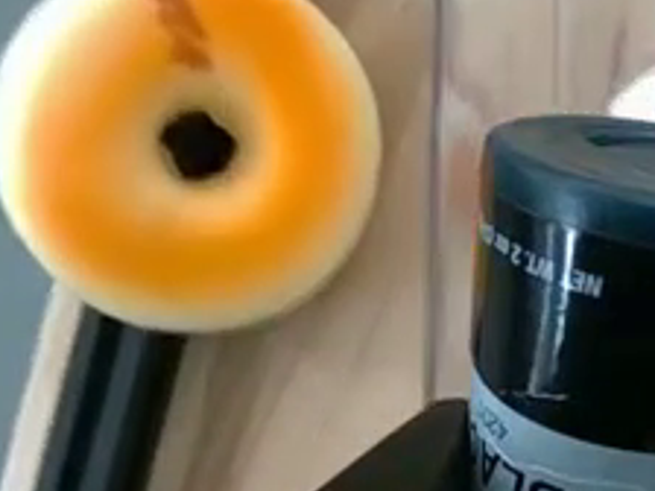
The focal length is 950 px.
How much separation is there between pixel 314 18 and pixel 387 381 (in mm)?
85

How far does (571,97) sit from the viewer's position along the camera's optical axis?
0.726ft

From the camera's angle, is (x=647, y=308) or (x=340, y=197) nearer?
(x=647, y=308)

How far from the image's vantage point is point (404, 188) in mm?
234

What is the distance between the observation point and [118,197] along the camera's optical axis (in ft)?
0.672

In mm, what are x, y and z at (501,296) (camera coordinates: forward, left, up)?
(79, -15, -4)

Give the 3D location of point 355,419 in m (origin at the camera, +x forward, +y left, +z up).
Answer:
(0.233, -0.007, -0.042)

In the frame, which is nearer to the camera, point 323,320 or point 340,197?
point 340,197

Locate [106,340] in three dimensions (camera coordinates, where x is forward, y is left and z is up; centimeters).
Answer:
(24.0, 5.1, -2.3)

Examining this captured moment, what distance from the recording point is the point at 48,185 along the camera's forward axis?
0.662 ft

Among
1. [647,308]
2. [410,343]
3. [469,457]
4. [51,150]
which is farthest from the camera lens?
[410,343]

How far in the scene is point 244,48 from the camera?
0.206 m

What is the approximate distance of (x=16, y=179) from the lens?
202mm

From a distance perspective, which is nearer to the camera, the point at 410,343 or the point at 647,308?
the point at 647,308

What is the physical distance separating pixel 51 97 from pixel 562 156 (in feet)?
0.475

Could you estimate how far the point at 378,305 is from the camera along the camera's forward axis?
0.761 feet

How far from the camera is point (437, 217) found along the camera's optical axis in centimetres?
23.0

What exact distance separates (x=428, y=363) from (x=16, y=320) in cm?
109.5

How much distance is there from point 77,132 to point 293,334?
7.0cm

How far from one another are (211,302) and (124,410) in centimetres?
4.5

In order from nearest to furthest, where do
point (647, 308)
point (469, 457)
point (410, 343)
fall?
point (647, 308) < point (469, 457) < point (410, 343)

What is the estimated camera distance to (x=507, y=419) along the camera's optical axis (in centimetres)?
8.0

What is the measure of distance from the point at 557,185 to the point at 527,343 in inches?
0.52
